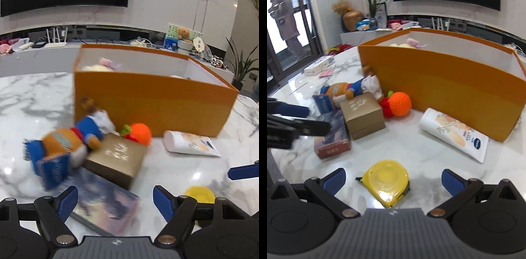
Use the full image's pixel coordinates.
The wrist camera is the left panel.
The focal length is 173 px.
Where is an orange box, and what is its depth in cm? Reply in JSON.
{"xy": [153, 102], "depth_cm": 26.9}
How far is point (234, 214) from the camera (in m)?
0.07
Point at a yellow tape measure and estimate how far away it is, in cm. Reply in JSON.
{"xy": [200, 194], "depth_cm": 20.6}
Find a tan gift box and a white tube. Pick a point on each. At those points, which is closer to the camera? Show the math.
Tan gift box: pixel (118, 160), depth ≈ 21.0 cm
White tube: pixel (189, 144), depth ≈ 29.1 cm
Depths: 21.0 < 29.1
Closer to the camera: tan gift box
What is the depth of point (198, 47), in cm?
137.0
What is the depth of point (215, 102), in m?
0.29
